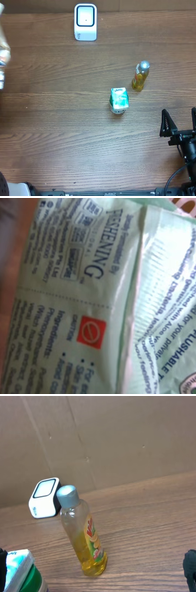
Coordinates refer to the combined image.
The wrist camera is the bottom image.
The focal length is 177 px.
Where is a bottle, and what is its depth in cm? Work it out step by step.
Pixel: (83, 531)
Edge pixels: (68, 535), (94, 525)
Span in pixels = √((94 − 68)² + (535 − 525)²) = 28 px
True span ≈ 4.6 cm
Depth = focal length × true span ÷ span in pixels = 177 × 4.6 ÷ 28 = 29.1 cm
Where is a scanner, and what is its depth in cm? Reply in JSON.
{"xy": [44, 498], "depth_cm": 55.1}
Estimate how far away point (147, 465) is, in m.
0.593
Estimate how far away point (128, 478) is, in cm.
62.3
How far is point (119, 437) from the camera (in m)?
0.566
